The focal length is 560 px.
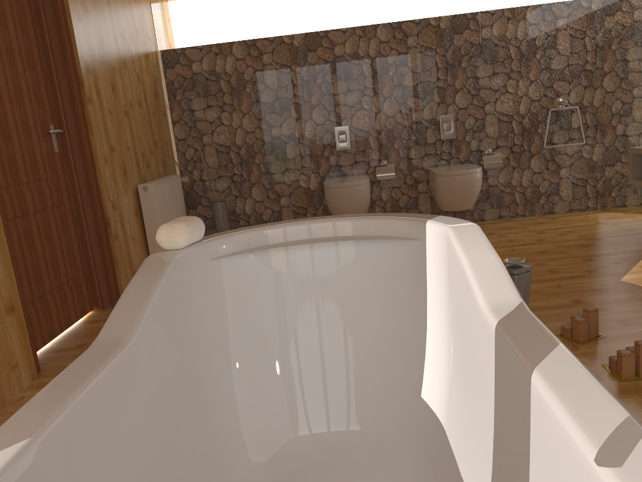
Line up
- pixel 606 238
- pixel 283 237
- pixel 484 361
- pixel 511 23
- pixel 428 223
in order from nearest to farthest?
pixel 484 361 → pixel 428 223 → pixel 283 237 → pixel 606 238 → pixel 511 23

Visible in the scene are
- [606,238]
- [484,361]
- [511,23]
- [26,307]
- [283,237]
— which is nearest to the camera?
[484,361]

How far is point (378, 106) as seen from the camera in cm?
464

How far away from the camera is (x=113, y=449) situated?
38.8 inches

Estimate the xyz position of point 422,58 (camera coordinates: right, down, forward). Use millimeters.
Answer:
(827, -1488, 4543)

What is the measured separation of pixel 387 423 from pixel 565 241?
276 cm

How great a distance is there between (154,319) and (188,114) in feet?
12.3

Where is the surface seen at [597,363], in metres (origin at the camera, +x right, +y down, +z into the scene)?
(1.03, 0.46, 2.07)

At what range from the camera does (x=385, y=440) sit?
5.20ft

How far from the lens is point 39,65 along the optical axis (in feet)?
10.1

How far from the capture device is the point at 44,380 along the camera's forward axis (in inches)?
97.6

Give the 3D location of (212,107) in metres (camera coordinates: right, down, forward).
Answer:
(-0.91, -1.13, 4.70)

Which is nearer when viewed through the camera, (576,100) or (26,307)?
(26,307)

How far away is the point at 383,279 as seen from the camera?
64.9 inches

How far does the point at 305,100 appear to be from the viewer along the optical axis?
465 cm

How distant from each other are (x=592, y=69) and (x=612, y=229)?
1.39m

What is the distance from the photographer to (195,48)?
4.60m

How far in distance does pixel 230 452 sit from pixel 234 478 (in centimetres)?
7

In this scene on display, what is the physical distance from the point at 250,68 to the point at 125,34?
3.45ft

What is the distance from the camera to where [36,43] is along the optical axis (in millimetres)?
3052

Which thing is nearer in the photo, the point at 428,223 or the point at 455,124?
the point at 428,223

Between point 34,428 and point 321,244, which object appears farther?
point 321,244

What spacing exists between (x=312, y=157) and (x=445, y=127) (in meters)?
1.14
